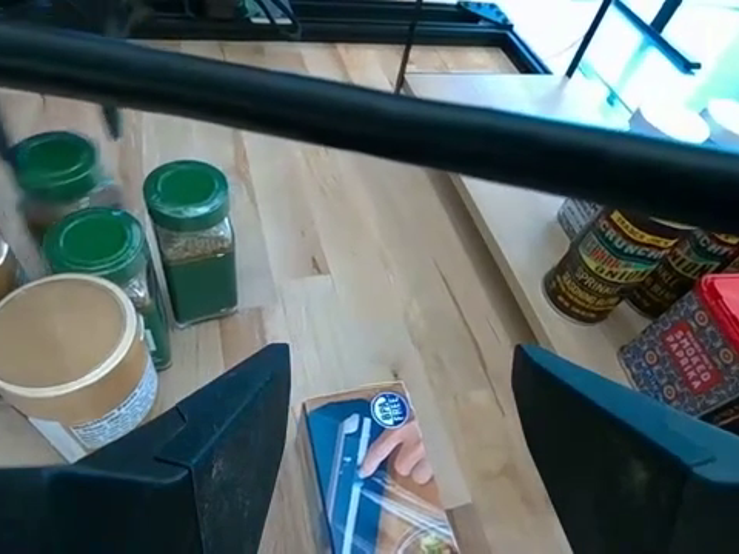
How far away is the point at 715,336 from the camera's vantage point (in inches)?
10.18

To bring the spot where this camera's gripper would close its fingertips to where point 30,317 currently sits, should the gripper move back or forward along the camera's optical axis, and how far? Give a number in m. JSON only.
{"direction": "forward", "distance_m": 0.092}

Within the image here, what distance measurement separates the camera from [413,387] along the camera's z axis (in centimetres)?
33.2

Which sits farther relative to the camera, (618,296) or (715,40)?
(715,40)

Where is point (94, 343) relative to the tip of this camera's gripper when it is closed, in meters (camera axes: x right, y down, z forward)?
(-0.124, 0.009, 0.097)

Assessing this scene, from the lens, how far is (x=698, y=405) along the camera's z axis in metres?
0.269

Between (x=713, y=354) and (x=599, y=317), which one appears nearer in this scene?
(x=713, y=354)

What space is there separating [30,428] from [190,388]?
0.087m

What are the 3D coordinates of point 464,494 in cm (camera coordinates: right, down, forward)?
(5.6, 12.9, 29.5)

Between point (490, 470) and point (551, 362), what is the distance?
24.0cm

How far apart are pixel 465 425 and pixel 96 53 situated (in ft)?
0.989

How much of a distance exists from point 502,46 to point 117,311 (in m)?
0.617

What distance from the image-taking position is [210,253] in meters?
0.277

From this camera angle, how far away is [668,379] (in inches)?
11.30

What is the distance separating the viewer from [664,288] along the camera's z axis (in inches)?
13.00

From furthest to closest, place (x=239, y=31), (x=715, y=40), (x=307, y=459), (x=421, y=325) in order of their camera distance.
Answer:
(x=715, y=40)
(x=239, y=31)
(x=421, y=325)
(x=307, y=459)

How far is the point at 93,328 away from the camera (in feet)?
0.683

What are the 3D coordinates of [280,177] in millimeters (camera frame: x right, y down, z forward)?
(-77, -87, 433)

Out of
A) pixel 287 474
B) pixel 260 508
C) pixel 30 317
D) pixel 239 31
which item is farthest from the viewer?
pixel 239 31

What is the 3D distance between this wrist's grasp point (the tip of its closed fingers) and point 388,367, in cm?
23.3

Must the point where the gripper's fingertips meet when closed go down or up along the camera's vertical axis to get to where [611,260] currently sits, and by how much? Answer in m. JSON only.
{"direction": "up", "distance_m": 0.029}

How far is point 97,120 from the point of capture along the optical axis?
43.7 centimetres

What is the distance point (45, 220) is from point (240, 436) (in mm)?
245

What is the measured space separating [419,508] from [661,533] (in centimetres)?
18.1

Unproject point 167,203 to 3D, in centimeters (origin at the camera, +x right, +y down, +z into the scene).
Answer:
(-10.4, -3.8, 25.3)

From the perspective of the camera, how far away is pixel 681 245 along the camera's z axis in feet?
1.017

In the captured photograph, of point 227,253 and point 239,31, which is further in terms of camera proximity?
point 239,31
